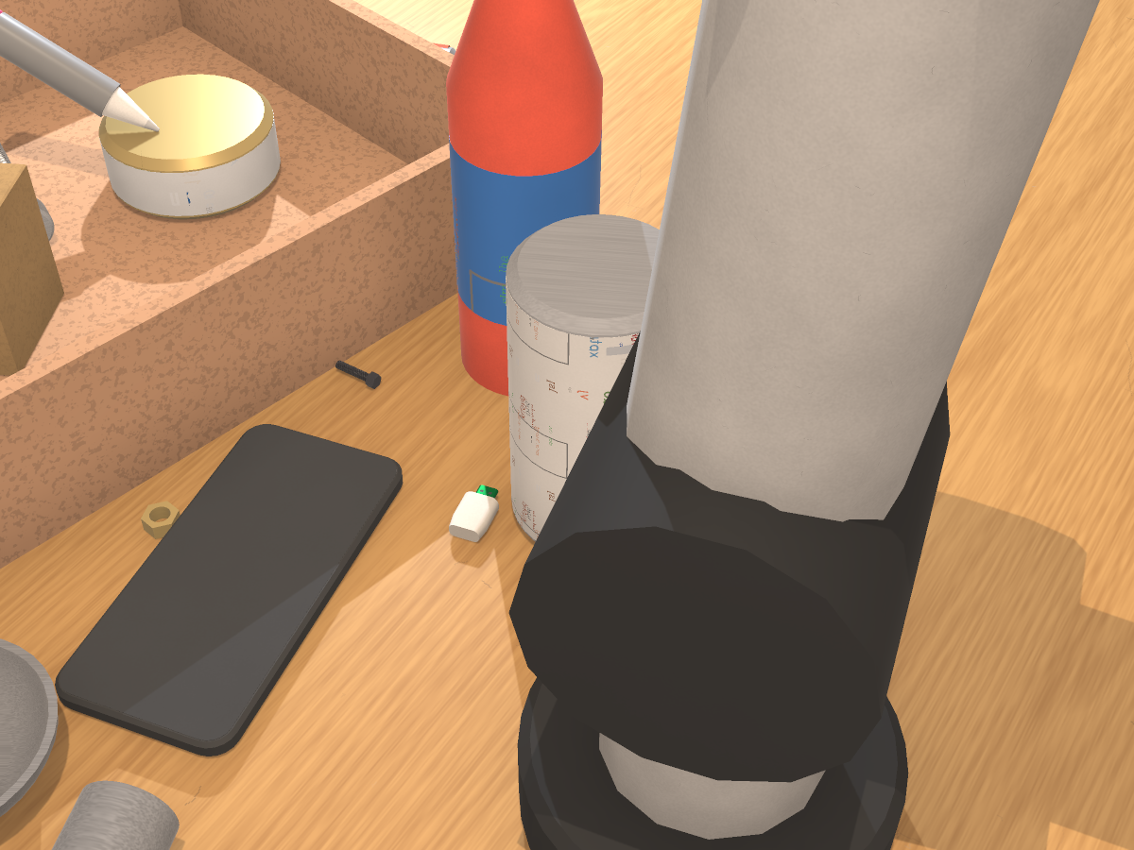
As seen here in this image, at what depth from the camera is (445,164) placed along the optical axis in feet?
2.09

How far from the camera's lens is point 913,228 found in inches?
11.14

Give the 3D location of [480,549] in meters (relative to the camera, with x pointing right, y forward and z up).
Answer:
(-0.034, 0.575, -0.049)

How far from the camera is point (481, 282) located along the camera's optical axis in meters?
0.60

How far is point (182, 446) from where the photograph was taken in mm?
605

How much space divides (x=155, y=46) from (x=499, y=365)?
353 mm

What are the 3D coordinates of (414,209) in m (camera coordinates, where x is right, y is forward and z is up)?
(-0.066, 0.636, 0.093)

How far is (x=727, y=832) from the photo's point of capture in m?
0.44

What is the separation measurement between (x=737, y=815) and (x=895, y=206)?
0.23 metres

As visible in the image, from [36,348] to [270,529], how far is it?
0.538 feet

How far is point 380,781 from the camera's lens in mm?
500

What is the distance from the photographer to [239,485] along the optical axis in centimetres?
58.7

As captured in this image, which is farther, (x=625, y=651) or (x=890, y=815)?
(x=890, y=815)

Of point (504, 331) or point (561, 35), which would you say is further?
point (504, 331)

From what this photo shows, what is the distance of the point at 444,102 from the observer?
2.321 ft

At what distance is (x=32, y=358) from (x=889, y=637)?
1.430 ft

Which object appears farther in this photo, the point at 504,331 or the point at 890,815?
the point at 504,331
